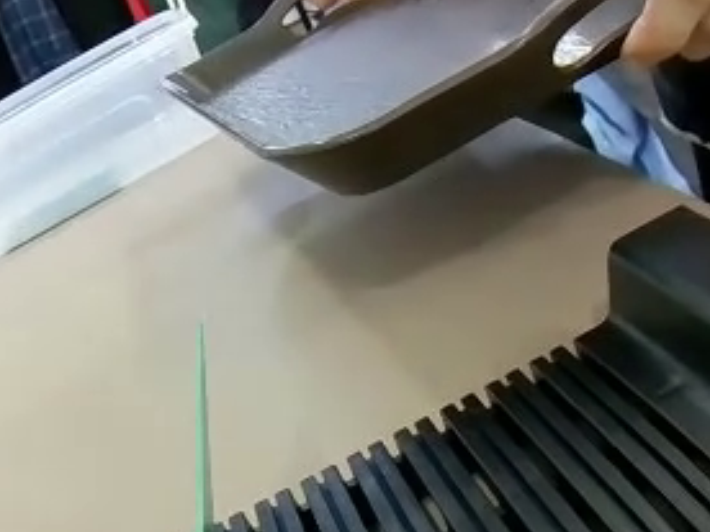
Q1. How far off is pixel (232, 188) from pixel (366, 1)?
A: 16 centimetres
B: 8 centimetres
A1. A

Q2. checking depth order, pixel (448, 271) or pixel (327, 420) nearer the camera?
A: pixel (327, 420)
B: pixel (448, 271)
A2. A

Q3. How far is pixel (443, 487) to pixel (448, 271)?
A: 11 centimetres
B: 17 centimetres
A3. B

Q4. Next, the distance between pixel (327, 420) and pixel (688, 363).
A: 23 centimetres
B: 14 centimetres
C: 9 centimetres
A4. B

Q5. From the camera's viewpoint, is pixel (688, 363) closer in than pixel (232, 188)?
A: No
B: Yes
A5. B

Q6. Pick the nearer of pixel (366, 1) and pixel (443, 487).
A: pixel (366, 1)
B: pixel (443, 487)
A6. B

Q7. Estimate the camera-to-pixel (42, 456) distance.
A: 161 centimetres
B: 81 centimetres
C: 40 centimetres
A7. C

